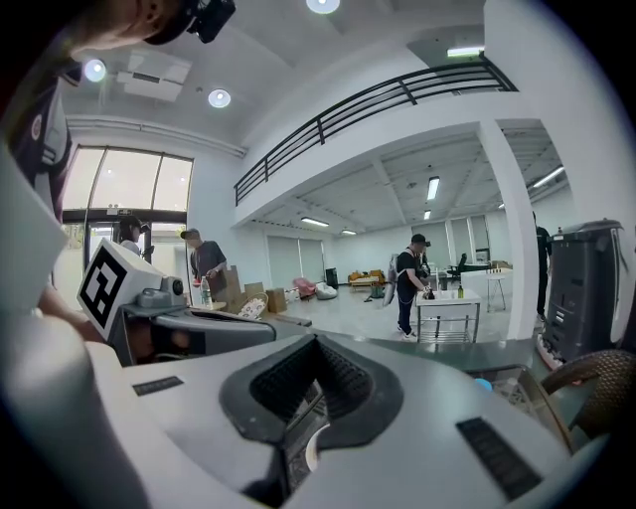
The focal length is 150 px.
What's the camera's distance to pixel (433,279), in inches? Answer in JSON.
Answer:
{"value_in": 109.9}
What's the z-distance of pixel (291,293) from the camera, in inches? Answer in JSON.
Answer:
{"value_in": 196.3}
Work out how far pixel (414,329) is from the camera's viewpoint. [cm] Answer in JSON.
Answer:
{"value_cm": 203.4}
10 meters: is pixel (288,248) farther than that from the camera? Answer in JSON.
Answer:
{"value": false}
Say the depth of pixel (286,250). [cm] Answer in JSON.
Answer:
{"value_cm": 513.5}
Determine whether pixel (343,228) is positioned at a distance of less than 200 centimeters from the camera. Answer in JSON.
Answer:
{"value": false}
